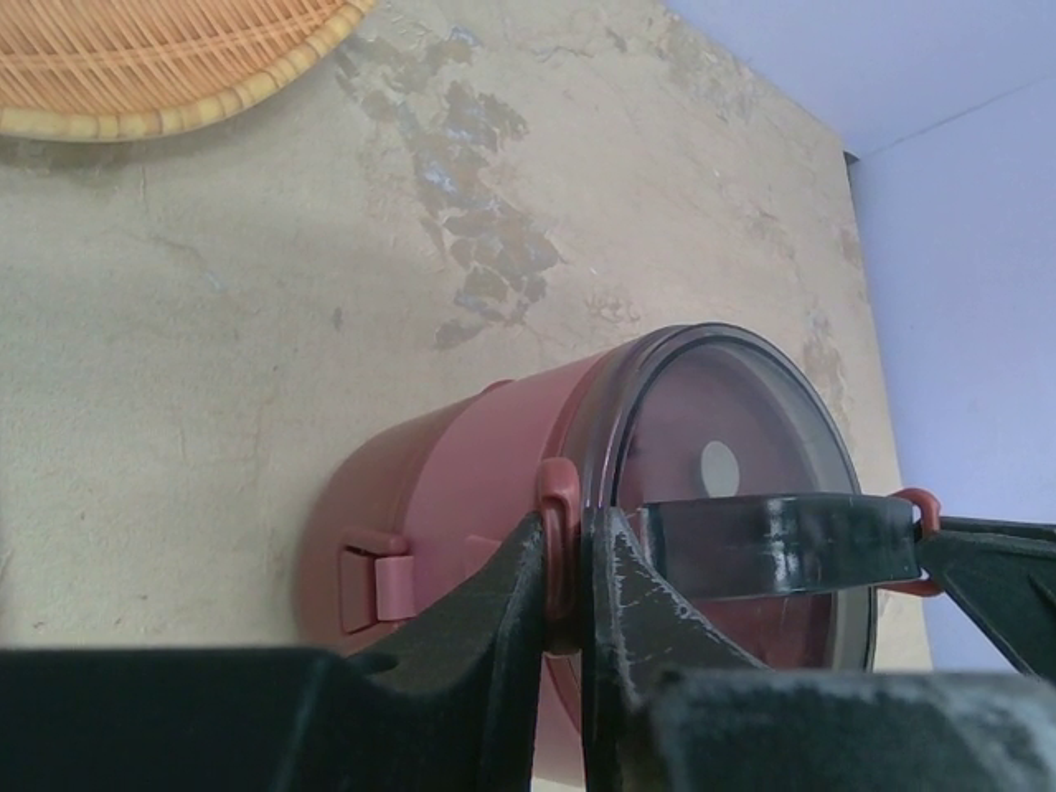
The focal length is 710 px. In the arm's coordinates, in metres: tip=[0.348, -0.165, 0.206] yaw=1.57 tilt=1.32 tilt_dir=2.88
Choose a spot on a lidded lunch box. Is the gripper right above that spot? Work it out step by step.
Lidded lunch box: pixel (449, 471)
Where the gripper would land: (350, 563)
Error right in the image ≈ 0.018 m
Error up in the image ≈ 0.028 m
Image right, in the arm's axes = (cos(yaw), sin(yaw)) = (cos(1.57), sin(1.57)) = (0.001, 1.000)
Image up, in the arm's axes = (-sin(yaw), cos(yaw)) = (-1.000, 0.001)
Move = error right * image right + error up * image up = 0.018 * (0.001, 1.000) + 0.028 * (-1.000, 0.001) = (-0.028, 0.018) m
New position = tip + move = (0.348, -0.165) + (-0.028, 0.018) = (0.320, -0.147) m
Distance to move = sqrt((-0.028)^2 + 0.018^2) = 0.033 m
Lined up (within 0.02 m)? 0.033 >= 0.02, so no
